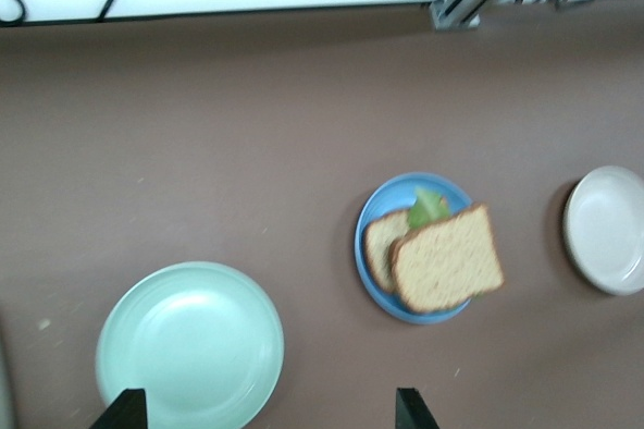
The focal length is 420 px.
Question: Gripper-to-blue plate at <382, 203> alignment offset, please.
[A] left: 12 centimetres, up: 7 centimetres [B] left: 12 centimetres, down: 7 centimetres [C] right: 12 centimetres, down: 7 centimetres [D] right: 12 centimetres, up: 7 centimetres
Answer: [D] right: 12 centimetres, up: 7 centimetres

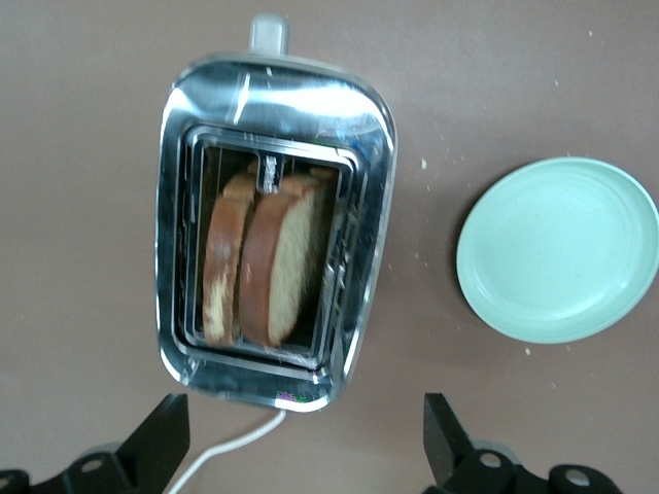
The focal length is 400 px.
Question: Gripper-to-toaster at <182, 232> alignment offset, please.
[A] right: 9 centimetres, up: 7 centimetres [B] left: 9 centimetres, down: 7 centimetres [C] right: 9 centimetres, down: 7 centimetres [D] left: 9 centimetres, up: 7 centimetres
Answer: [D] left: 9 centimetres, up: 7 centimetres

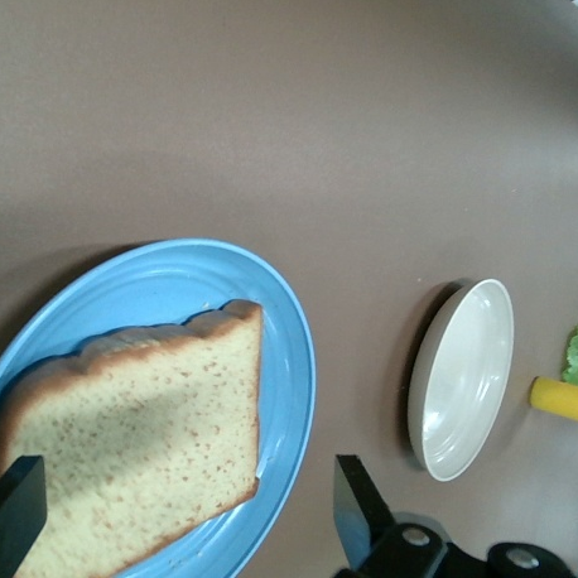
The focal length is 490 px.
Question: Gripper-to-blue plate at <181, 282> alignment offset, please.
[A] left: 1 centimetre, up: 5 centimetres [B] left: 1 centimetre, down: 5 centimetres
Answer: [A] left: 1 centimetre, up: 5 centimetres

